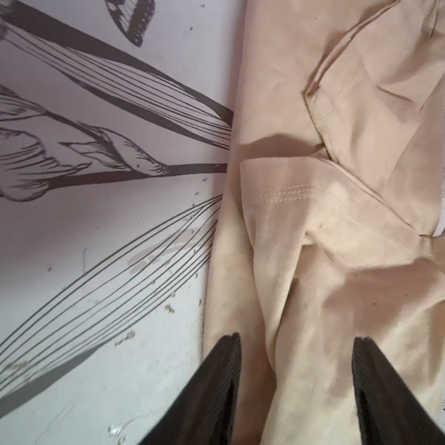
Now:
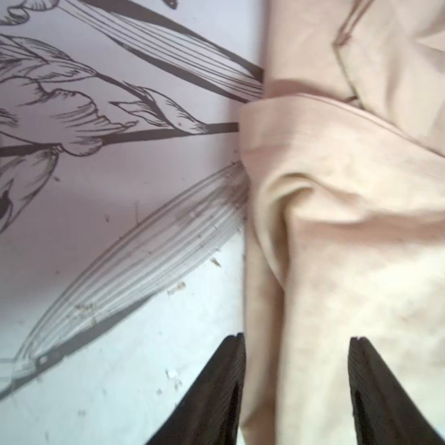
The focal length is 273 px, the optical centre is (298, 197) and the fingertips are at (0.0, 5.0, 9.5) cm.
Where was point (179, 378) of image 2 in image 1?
[122, 433]
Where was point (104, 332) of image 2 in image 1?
[40, 392]
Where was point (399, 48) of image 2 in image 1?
[365, 97]
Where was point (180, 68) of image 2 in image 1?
[141, 107]
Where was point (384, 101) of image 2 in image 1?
[349, 148]
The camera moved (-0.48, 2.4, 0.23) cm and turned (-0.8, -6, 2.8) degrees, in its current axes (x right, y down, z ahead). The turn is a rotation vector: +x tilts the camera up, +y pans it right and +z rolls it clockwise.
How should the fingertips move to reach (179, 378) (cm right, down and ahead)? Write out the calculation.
Match in image 1: (122, 433)
Lens distortion: small
With the camera's turn undone = (122, 433) rotated by (0.8, 6, -2.8) degrees = (172, 421)
Shift in y = 421 - 378 = 43 px
Pixels from centre = 421 - 197 = 224 px
Depth = (focal length * move down - pixels from centre * move ahead) / shift = (273 * 2.4 - 224 * 0.23) / 43 = (655.2 - 51.52) / 43 = 603.68 / 43 = 14.0 cm
Right of the camera ~ -6.1 cm
Down from the camera ~ 8.7 cm
From the fingertips = (right, down, depth) - fingertips = (-6.1, 8.7, 14.0) - (0.0, 5.0, 9.5) = (-6.1, 3.7, 4.5) cm
Is that point where the fingertips would close? no
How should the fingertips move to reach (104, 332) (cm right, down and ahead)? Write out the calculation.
Match in image 1: (40, 392)
Lens distortion: small
With the camera's turn undone = (40, 392) rotated by (0.8, 6, -2.8) degrees = (100, 381)
Shift in y = 381 - 332 = 49 px
Pixels from centre = 381 - 197 = 184 px
Depth = (focal length * move down - pixels from centre * move ahead) / shift = (273 * 2.4 - 184 * 0.23) / 49 = (655.2 - 42.32) / 49 = 612.88 / 49 = 12.5 cm
Right of the camera ~ -8.9 cm
Down from the camera ~ 5.8 cm
From the fingertips = (right, down, depth) - fingertips = (-8.9, 5.8, 12.5) - (0.0, 5.0, 9.5) = (-8.9, 0.8, 3.0) cm
Is that point where the fingertips would close? no
